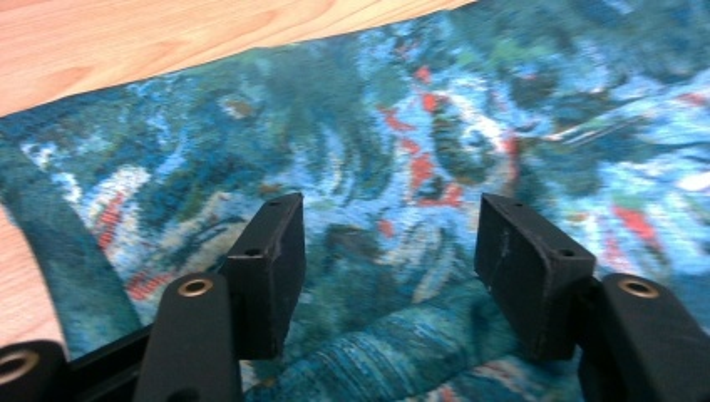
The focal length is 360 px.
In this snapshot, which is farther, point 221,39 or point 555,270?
point 221,39

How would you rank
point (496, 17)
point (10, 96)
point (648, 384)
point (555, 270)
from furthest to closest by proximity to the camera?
point (496, 17), point (10, 96), point (555, 270), point (648, 384)

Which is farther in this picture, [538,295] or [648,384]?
[538,295]

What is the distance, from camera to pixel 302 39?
194 mm

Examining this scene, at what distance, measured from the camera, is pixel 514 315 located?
0.083 metres

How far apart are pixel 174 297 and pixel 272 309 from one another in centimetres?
1.9

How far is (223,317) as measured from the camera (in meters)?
0.061

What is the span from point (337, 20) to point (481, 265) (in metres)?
0.162

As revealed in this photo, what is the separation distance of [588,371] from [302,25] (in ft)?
0.638

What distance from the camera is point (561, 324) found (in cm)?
7.3

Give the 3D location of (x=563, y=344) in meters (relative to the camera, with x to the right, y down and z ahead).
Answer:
(0.043, 0.029, 0.074)

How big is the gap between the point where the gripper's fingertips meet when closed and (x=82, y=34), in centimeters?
17.9

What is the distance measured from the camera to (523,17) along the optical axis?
216 mm

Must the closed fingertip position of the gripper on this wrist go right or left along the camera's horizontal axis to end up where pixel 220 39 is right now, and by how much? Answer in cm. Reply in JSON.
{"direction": "left", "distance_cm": 7.9}

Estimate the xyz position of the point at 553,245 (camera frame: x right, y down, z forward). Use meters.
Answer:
(0.041, 0.009, 0.074)

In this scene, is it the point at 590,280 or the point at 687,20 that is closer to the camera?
the point at 590,280

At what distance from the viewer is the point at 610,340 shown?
6.0 cm

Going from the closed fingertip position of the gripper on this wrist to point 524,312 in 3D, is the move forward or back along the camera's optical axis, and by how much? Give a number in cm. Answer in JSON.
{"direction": "back", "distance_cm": 3.5}

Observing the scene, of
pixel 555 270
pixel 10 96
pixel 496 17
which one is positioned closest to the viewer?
pixel 555 270

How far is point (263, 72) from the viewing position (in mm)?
185

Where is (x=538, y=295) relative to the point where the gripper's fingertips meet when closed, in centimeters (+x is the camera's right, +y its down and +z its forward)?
(2.8, 1.2, -4.0)

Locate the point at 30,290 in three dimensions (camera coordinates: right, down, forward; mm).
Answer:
(-127, 35, 141)

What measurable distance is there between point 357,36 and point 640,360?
7.79 inches

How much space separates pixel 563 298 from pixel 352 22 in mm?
182

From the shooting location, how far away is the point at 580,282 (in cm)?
7.1

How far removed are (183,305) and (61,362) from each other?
0.020 meters

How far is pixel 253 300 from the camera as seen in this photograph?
7.4cm
